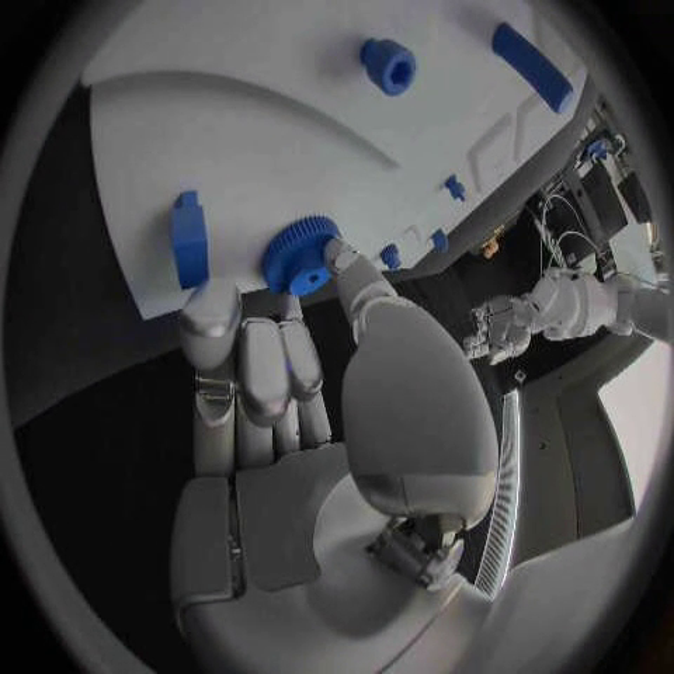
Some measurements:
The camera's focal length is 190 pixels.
Which is closest to the camera between the blue toothed gear at <296, 253> and point <357, 128>? Tell me briefly.
Point <357, 128> is nearer.
Relative to the camera, is point <242, 156> farther off than point <242, 236>?
No
What's the z-distance of point <410, 214> from the camera? (Unit: cm) Tell me briefly.
Depth: 16.6 cm.
Farther one, point <249, 250> or point <223, 221>? Tell me briefly.
Looks like point <249, 250>.
From where this photo was taken, how far away is point <353, 235>? (Unit: cm) Tell me briefly.
About 15.3 cm.
